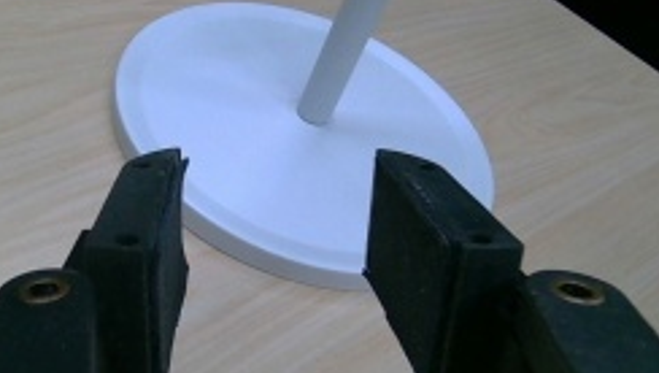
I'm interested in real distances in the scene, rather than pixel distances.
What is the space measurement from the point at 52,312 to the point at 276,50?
0.302m

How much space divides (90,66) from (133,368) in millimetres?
255

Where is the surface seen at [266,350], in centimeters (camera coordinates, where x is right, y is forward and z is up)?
(-2.5, 22.2, -6.3)

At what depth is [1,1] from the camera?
1.005 ft

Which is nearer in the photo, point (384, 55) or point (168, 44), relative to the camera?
point (168, 44)

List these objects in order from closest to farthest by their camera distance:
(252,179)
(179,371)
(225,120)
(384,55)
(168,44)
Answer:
(179,371), (252,179), (225,120), (168,44), (384,55)

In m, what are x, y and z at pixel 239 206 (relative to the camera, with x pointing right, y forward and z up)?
(-0.040, 0.253, -0.009)

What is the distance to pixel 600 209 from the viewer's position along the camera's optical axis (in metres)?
0.377

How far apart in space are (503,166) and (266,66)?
0.507 ft

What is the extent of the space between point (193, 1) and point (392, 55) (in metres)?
0.134

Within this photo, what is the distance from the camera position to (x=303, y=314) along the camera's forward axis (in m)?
0.240

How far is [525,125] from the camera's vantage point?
1.365ft

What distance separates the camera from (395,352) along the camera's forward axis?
0.245 m

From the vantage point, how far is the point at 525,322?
0.077 meters

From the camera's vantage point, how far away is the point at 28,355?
58mm

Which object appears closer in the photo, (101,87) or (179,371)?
(179,371)

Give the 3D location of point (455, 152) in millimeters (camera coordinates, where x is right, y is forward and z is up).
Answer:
(68, 343, 19)

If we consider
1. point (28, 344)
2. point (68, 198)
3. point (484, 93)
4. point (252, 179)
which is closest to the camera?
point (28, 344)

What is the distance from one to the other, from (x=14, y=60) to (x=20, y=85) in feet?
0.064

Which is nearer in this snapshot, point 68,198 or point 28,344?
point 28,344

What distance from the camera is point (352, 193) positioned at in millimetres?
288

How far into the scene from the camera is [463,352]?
0.087 m

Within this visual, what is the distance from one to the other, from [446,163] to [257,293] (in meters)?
0.143
